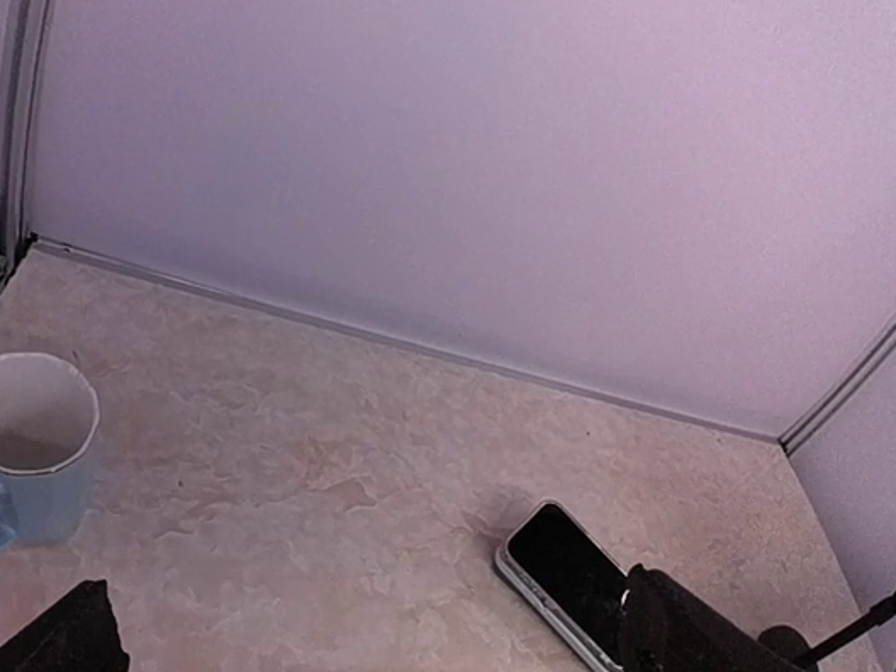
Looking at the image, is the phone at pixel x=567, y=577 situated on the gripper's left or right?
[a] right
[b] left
a
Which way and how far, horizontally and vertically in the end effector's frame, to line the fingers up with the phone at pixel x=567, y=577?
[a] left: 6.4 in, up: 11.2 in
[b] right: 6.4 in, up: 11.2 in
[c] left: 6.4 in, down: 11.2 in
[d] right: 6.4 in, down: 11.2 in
d
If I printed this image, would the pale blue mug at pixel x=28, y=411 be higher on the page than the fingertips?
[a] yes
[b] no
a
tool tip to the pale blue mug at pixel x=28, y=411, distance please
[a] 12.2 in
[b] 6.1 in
a
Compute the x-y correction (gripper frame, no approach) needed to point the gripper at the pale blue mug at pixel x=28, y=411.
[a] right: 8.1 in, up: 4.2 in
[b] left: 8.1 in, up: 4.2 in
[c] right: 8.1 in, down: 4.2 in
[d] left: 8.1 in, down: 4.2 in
d
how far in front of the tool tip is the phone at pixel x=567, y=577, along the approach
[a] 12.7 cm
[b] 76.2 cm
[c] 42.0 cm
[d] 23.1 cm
d
